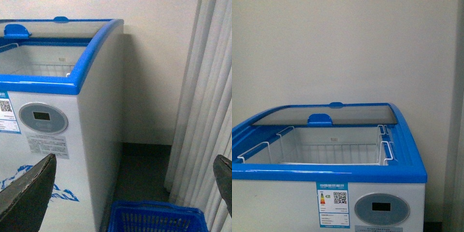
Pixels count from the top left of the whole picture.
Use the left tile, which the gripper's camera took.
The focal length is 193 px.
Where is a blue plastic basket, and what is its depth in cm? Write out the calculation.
Location: (156, 218)
Opposite edges: (110, 216), (204, 216)
Size in pixels = 204 - 110 = 94 px
Actual size ~ 32.7 cm
Depth = focal length * actual size / size in pixels = 193 * 32.7 / 94 = 67.1 cm
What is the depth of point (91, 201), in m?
0.541
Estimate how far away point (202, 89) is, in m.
0.644
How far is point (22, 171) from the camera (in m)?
0.514
